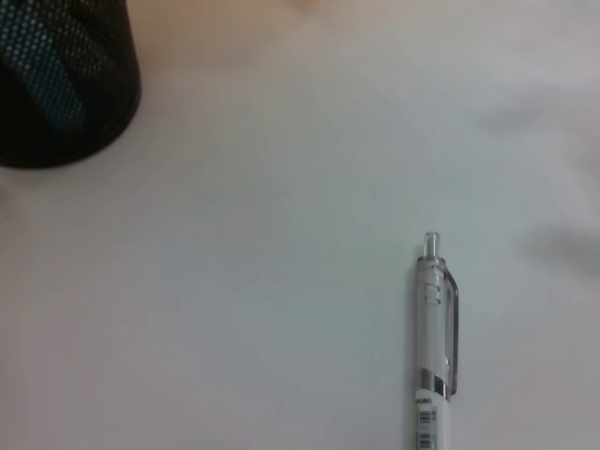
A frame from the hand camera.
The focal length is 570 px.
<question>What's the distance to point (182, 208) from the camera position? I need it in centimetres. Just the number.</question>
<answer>22.8</answer>
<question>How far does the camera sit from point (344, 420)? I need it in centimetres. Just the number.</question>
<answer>19.8</answer>
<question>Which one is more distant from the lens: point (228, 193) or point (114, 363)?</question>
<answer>point (228, 193)</answer>
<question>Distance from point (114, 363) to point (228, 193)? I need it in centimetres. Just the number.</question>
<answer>7.8</answer>
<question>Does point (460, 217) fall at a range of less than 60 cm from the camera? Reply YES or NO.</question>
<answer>YES</answer>
